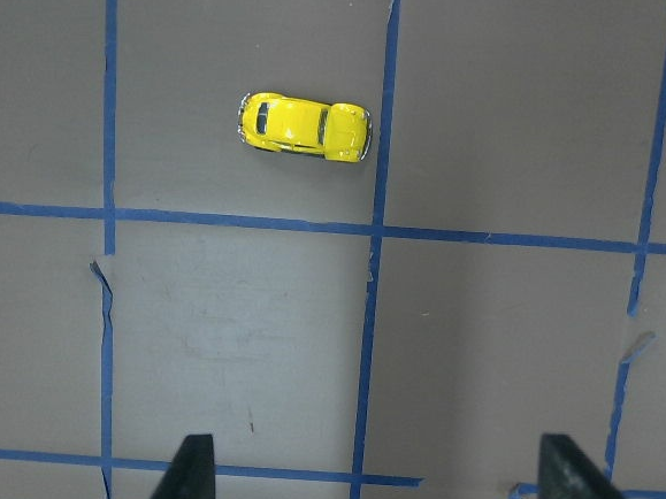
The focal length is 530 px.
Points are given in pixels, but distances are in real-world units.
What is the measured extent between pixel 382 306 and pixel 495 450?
0.585 feet

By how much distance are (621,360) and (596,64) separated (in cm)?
27.3

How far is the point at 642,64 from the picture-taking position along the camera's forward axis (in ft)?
1.554

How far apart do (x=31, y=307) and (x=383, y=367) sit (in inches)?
13.15

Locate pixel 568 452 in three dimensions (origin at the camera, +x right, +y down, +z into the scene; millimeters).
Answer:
(58, 50, 131)

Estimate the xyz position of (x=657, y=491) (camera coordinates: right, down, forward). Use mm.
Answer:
(316, 236, 514)

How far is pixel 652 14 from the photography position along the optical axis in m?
0.469

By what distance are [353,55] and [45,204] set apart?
0.311m

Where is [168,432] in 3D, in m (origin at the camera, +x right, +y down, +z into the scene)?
(-0.158, 0.176, 0.508)

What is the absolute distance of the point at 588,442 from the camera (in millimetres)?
509

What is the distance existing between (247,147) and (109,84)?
0.134 meters

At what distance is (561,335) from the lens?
49.8 centimetres

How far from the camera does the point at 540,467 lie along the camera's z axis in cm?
14.4

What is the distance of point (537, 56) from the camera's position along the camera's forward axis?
0.473 m

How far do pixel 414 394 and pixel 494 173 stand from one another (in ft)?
0.721

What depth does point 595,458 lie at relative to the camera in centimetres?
51.0

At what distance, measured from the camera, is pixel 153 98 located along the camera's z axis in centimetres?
47.8

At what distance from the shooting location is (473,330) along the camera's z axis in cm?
49.8
